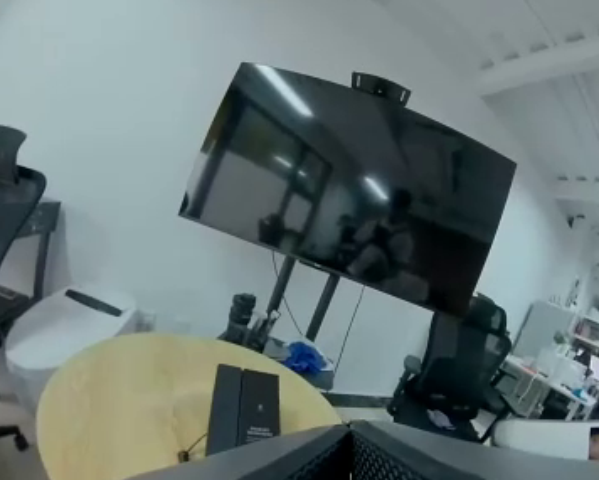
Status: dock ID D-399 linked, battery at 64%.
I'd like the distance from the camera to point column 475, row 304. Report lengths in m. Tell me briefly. The depth is 1.170 m.
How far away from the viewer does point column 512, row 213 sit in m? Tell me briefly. About 1.837 m.
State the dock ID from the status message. D-399
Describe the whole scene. This is an office-like room with white walls, seen at a tilt. A large dark screen on a stand is behind a rounded light-wood table with a black box on it. Black office chairs are on both sides, and a cluttered desk is in the background on the right.
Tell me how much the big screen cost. Can't tell from the photo.
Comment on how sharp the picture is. The image is somewhat soft, with little fine detail in the background.
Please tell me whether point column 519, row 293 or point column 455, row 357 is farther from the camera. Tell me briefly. I think point column 519, row 293.
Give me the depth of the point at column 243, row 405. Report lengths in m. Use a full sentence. The camera is 0.354 m from the point at column 243, row 405.
